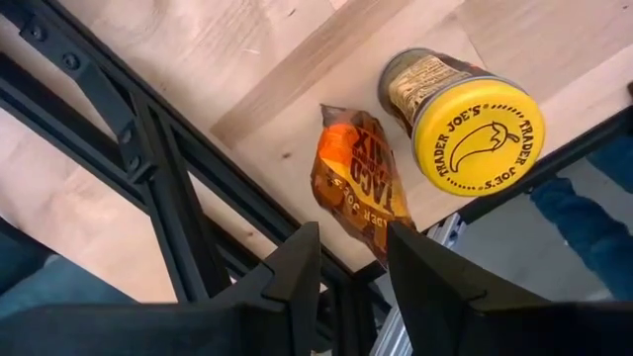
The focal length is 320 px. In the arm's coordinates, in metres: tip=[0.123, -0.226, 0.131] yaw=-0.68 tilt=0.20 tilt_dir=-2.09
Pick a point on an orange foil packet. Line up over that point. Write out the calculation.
Orange foil packet: at (357, 186)
Spot straight below the gripper: (337, 170)
Offset right in the picture ~ 0.010 m
Offset up in the picture ~ -0.010 m
Picture right, in the arm's axes = (cos(yaw), sin(yaw)) = (cos(-0.68), sin(-0.68)) = (0.778, -0.629)
Picture up, in the arm's axes = (-sin(yaw), cos(yaw)) = (0.629, 0.778)
Move = offset right * picture right + offset up * picture up = 0.010 * (0.778, -0.629) + (-0.010) * (0.629, 0.778) = (0.001, -0.014) m
Target = tip + move = (0.123, -0.226) + (0.001, -0.014) = (0.124, -0.240) m
Distance to move = sqrt(0.001**2 + (-0.014)**2) = 0.014 m
Already lined up (within 0.02 m)? 0.014 < 0.02, so yes
